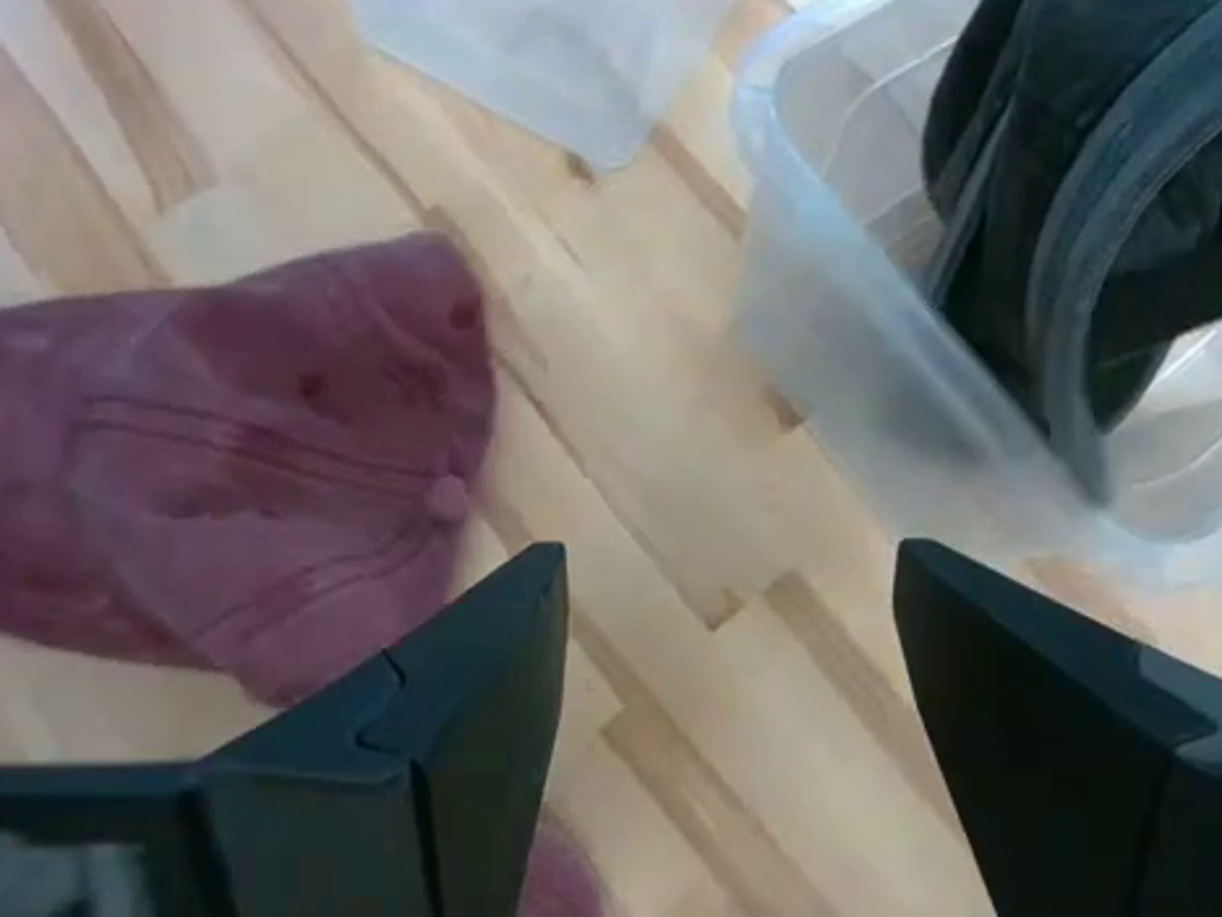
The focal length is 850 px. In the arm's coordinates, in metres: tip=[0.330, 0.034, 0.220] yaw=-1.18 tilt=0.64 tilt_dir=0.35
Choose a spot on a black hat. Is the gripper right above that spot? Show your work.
Black hat: pixel (1171, 160)
Spot straight below the gripper: (678, 663)
Error right in the image ≈ 0.099 m
Error up in the image ≈ 0.099 m
Image right, in the arm's axes = (cos(yaw), sin(yaw)) = (cos(-1.18), sin(-1.18)) = (0.381, -0.925)
Image up, in the arm's axes = (-sin(yaw), cos(yaw)) = (0.925, 0.381)
Move = error right × image right + error up × image up = 0.099 × (0.381, -0.925) + 0.099 × (0.925, 0.381) = (0.129, -0.054) m
Goal = tip + move = (0.330, 0.034) + (0.129, -0.054) = (0.459, -0.020) m
Length of the move = √(0.129² + (-0.054)²) = 0.140 m
Lined up (within 0.02 m)? 0.140 ≥ 0.02, so no
